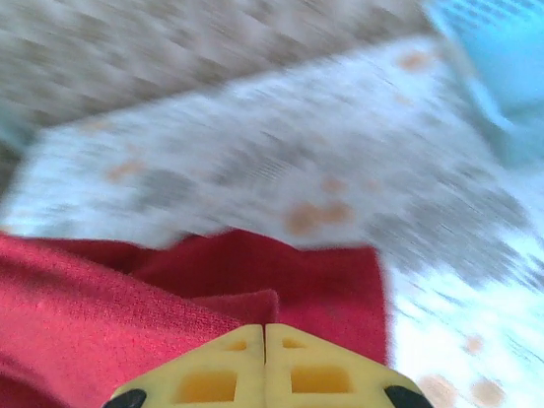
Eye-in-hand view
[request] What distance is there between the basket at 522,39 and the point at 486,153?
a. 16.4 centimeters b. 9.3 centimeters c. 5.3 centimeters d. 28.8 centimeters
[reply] a
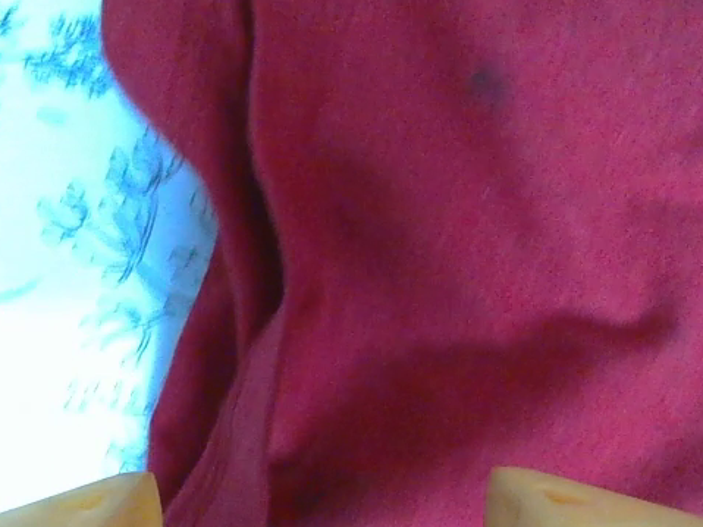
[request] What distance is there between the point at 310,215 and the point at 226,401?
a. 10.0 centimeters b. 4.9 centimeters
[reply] b
